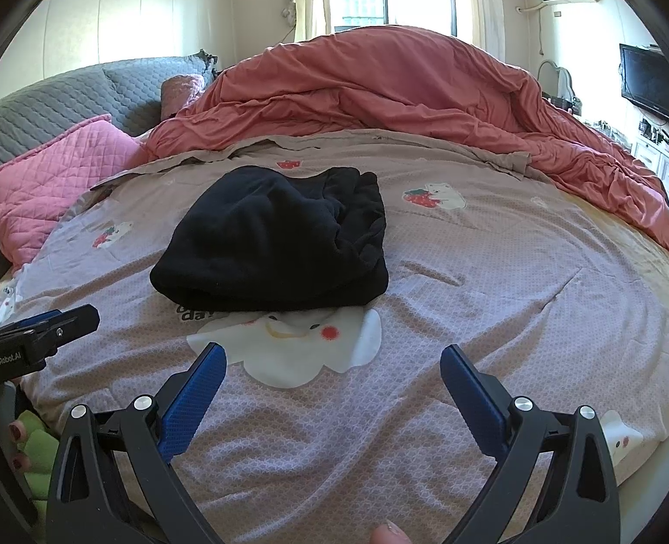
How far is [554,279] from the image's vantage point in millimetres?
220

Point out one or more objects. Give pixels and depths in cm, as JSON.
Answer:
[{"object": "bed cover", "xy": [487, 318], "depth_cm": 18.4}, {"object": "mauve printed bedsheet", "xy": [466, 291], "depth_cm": 21.1}]

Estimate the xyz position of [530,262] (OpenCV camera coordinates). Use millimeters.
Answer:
(223, -11, 243)

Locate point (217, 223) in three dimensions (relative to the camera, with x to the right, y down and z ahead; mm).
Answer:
(-104, -43, 217)

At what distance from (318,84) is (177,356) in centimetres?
70.5

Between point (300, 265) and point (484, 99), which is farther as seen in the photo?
point (484, 99)

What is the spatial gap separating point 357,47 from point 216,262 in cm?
69.4

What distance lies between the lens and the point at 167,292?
20.2 cm

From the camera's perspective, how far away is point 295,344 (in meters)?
0.178

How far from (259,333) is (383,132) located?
56.2 cm

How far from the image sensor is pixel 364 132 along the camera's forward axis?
0.580 meters

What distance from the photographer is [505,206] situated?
0.342 metres

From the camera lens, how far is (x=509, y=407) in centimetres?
6.1

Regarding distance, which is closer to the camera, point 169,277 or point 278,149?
point 169,277

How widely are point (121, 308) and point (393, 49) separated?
2.623 feet

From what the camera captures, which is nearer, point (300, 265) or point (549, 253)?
point (300, 265)

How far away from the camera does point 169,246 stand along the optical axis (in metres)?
0.209

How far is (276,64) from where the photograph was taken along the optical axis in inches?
22.10
